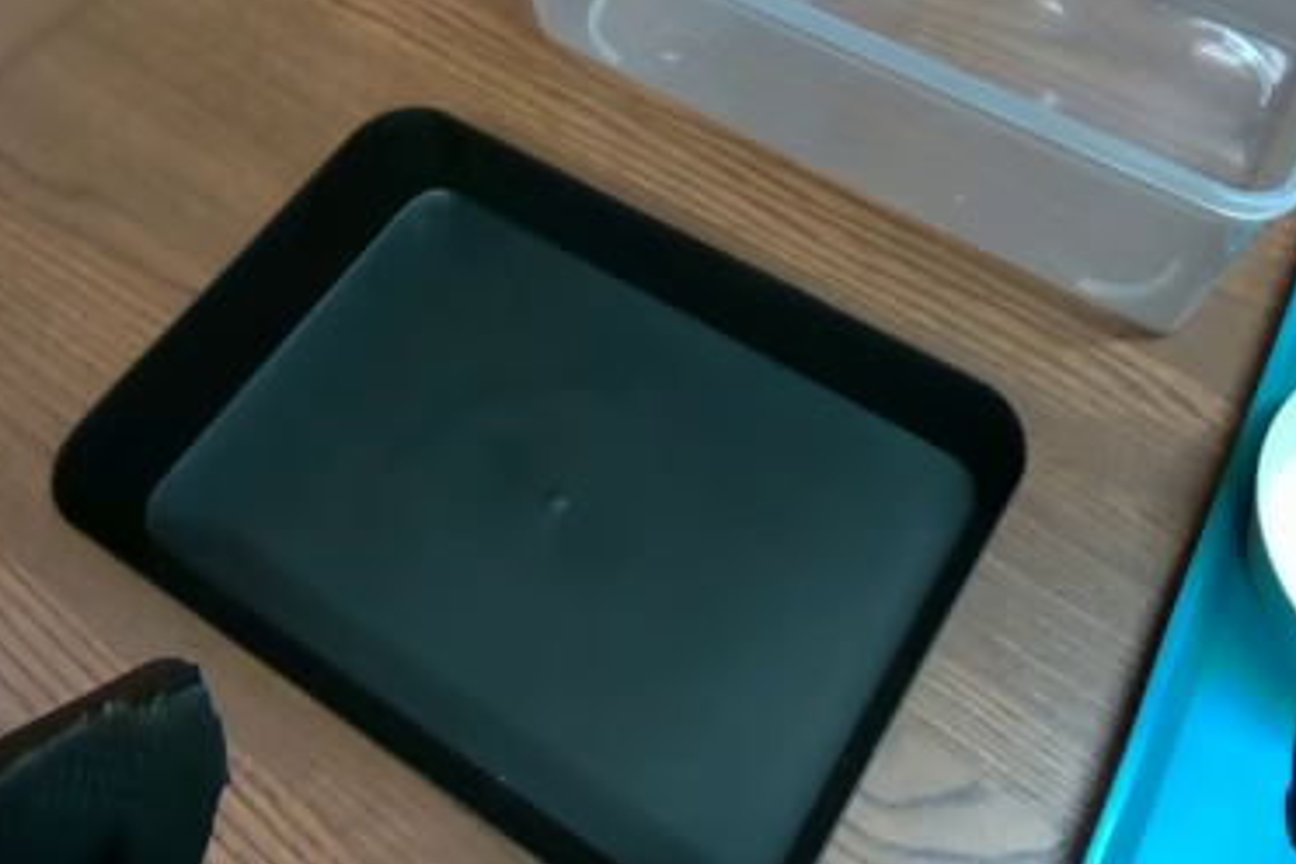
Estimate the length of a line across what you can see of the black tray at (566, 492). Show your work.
Actual size ≈ 27.1 cm
Edge pixels: (180, 319), (896, 701)
Size in pixels = √((896 - 180)² + (701 - 319)²) = 812 px
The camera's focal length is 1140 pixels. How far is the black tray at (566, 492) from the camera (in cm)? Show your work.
Distance from the camera = focal length × actual size / size in pixels = 1140 × 27.1 / 812 = 38.0 cm
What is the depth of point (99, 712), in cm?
8.0
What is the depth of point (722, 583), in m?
0.373
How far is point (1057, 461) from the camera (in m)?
0.391
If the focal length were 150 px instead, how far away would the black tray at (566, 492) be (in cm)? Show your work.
Distance from the camera = focal length × actual size / size in pixels = 150 × 27.1 / 812 = 5.0 cm
